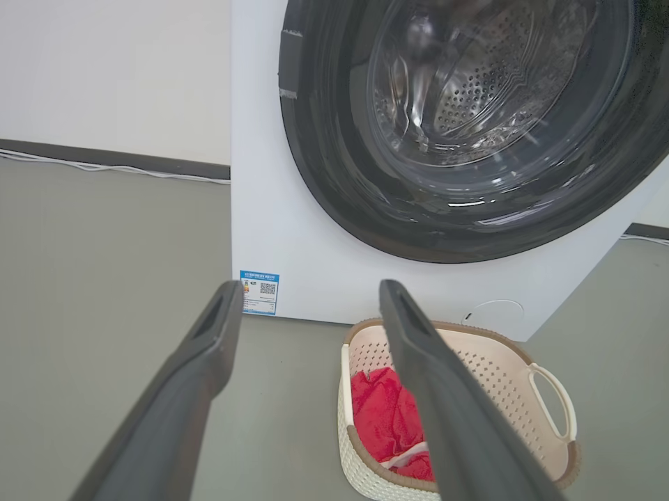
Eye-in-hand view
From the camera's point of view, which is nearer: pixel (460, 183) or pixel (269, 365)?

Pixel (460, 183).

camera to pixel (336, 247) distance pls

536 mm.

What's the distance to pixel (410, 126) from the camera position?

441 mm.

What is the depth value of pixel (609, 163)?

433 mm.

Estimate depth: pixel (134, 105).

928 mm.

